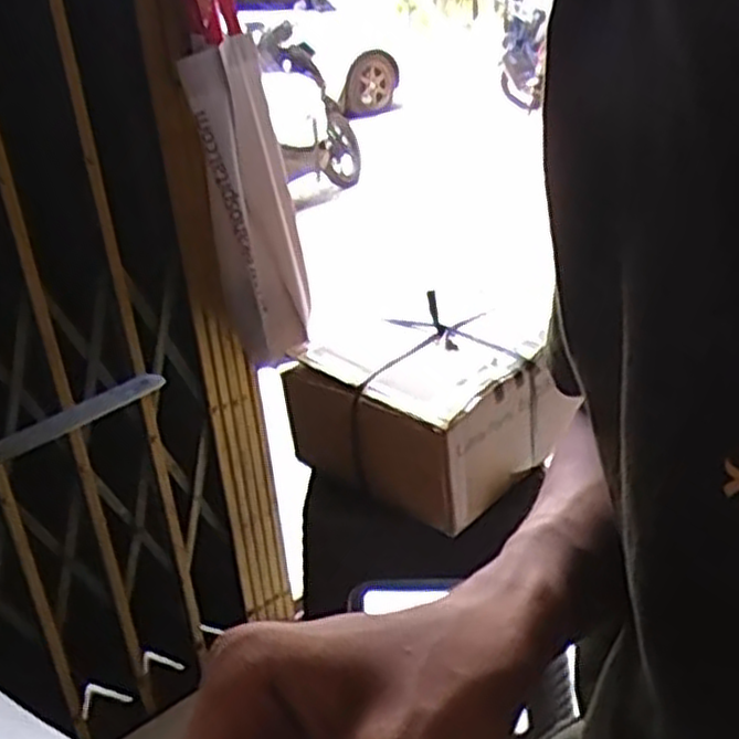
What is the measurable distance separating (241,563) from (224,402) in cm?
28.2

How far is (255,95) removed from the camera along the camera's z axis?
40.50 inches

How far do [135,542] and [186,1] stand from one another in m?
0.702

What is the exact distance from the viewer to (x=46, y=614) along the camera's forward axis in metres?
1.141

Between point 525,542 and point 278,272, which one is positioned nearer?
point 525,542

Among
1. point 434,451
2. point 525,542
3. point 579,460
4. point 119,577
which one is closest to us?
point 525,542

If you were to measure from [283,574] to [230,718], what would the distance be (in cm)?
122.3

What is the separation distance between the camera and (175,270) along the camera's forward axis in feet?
3.762

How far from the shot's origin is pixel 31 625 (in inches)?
43.68

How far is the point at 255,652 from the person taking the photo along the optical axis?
0.719 feet

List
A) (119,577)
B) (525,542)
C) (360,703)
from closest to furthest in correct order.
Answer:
(360,703)
(525,542)
(119,577)

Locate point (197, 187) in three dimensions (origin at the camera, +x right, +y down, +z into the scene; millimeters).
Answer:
(-233, -246, 1144)

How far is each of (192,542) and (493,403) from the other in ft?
1.961

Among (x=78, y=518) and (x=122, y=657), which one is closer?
(x=78, y=518)

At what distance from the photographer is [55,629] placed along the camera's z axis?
1.160 meters

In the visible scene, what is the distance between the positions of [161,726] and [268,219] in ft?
2.366

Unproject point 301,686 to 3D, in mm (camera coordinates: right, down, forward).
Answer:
(-17, 81, 215)

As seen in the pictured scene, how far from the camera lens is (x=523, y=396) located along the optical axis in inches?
35.21

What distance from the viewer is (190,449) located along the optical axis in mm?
1195

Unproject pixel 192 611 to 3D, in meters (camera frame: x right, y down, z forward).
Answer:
(-0.271, 0.371, 1.295)

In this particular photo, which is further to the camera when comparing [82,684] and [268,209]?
[82,684]

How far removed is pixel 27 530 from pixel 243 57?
24.86 inches
